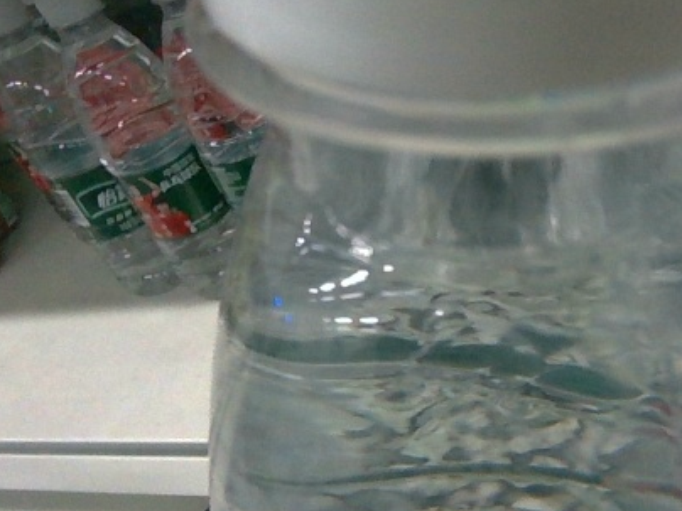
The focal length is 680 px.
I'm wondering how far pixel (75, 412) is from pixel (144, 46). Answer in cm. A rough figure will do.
Somewhere around 24cm.
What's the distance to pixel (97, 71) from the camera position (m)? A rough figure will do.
Estimated at 0.39m.
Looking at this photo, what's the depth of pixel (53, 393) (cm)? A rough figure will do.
Roughly 48cm from the viewpoint.
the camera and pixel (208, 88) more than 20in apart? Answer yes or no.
No.
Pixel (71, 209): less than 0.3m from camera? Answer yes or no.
No.
